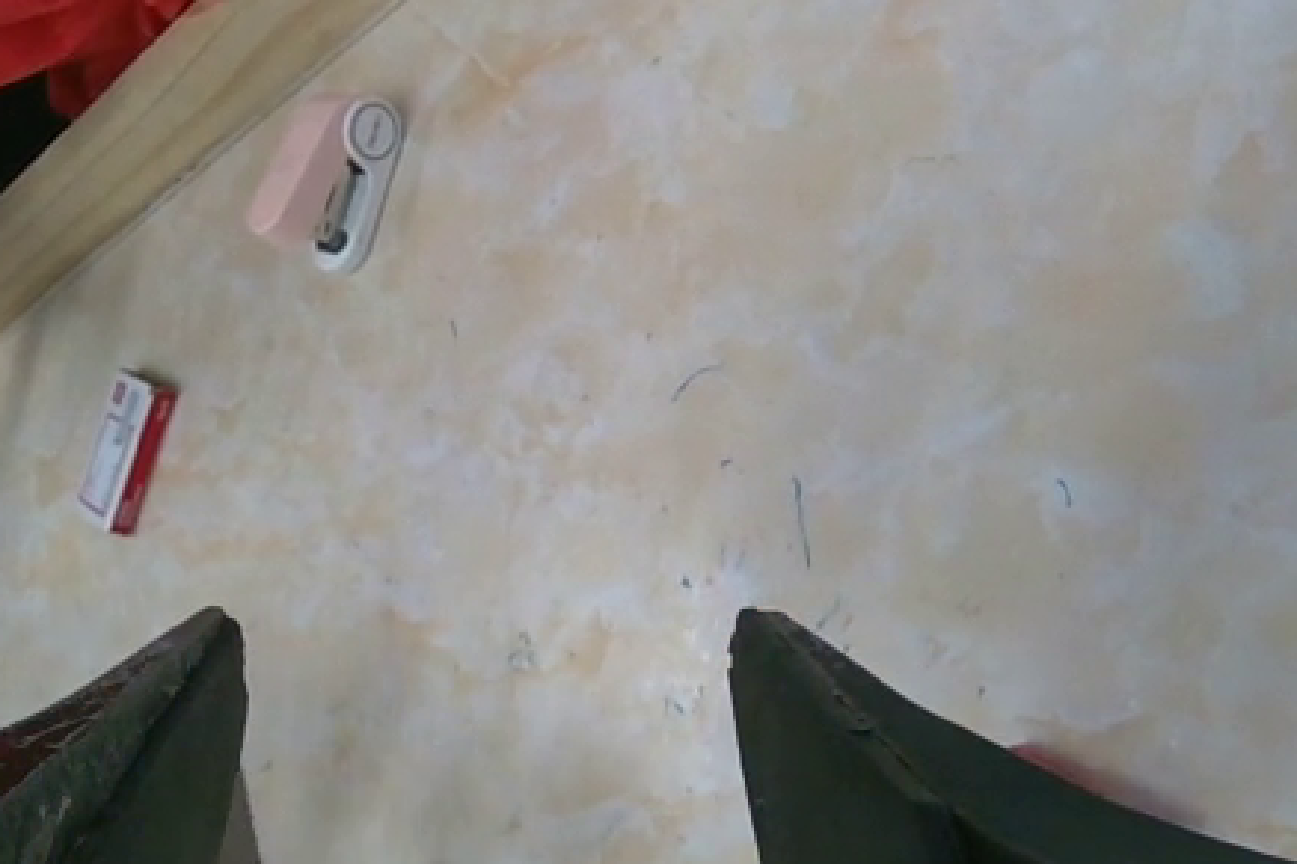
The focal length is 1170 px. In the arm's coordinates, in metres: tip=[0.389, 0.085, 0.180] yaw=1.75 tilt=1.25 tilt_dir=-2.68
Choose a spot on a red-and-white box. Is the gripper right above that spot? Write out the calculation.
Red-and-white box: pixel (140, 411)
Spot straight below the gripper: (955, 710)
Offset right in the image ≈ -0.338 m
Offset up in the image ≈ 0.142 m
Image right, in the arm's axes = (cos(yaw), sin(yaw)) = (cos(1.75), sin(1.75)) = (-0.178, 0.984)
Image up, in the arm's axes = (-sin(yaw), cos(yaw)) = (-0.984, -0.178)
Move = offset right * image right + offset up * image up = -0.338 * (-0.178, 0.984) + 0.142 * (-0.984, -0.178) = (-0.080, -0.358) m
Goal = tip + move = (0.389, 0.085) + (-0.080, -0.358) = (0.309, -0.273) m
Distance to move = sqrt((-0.080)^2 + (-0.358)^2) = 0.367 m
Lined up (within 0.02 m)? 0.367 >= 0.02, so no
